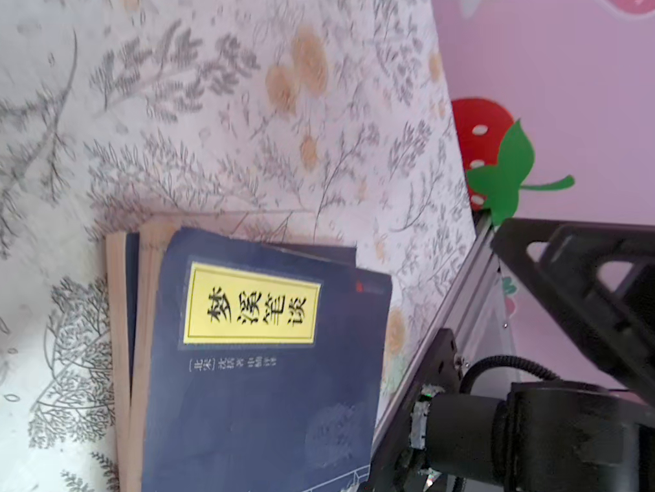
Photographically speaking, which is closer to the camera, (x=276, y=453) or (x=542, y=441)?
(x=276, y=453)

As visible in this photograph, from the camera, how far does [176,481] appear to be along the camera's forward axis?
0.511ft

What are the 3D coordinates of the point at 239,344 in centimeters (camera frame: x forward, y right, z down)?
(18.8, -4.0, 4.2)

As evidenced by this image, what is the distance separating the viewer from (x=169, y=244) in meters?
0.154

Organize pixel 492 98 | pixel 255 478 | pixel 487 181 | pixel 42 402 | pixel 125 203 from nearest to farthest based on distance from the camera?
pixel 42 402
pixel 125 203
pixel 255 478
pixel 492 98
pixel 487 181

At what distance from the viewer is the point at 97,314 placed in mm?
155

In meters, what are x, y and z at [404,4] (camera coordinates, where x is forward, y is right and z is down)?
(0.434, 0.058, -0.192)

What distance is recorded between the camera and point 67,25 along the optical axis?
0.524 ft

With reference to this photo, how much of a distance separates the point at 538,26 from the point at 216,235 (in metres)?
0.467

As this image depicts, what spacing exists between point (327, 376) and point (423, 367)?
179mm

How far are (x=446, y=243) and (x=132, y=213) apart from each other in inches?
14.60

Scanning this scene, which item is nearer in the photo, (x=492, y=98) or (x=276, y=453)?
(x=276, y=453)

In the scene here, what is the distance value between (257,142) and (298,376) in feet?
0.401

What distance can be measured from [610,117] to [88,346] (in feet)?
1.791

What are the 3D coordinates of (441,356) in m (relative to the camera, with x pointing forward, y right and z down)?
(0.427, 0.100, 0.099)

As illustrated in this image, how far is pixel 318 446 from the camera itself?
0.240 metres

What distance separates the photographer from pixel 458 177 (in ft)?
1.752

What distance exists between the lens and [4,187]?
0.433 ft

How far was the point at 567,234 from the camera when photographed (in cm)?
16.1

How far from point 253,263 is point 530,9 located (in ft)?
1.482

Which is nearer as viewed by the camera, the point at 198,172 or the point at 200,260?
the point at 200,260

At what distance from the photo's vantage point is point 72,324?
0.480 feet

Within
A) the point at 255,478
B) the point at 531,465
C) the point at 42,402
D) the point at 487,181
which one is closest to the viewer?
the point at 42,402
